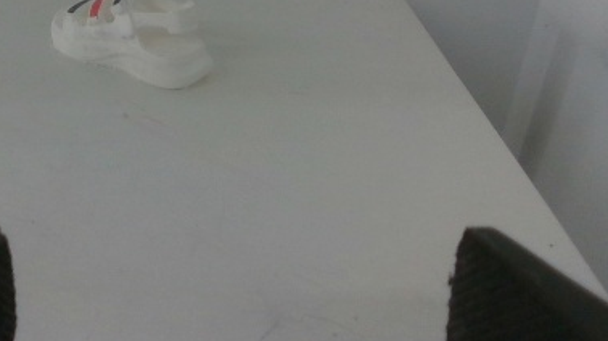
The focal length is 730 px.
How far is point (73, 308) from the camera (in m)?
0.313
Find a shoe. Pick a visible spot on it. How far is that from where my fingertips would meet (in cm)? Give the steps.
Where the fingertips would meet: pixel (238, 272), depth ≈ 11.9 cm
Shoe: pixel (129, 42), depth ≈ 48.2 cm
Ahead = object depth - fingertip depth = 48.2 - 11.9 = 36.3 cm
Right of the fingertips ≈ -5.2 cm
Down from the fingertips ≈ -5.6 cm
Total distance = √(ahead² + right² + down²) = √(36.3² + (-5.2)² + (-5.6)²) = 37.1 cm
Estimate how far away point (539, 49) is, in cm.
68.0
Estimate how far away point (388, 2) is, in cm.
64.7
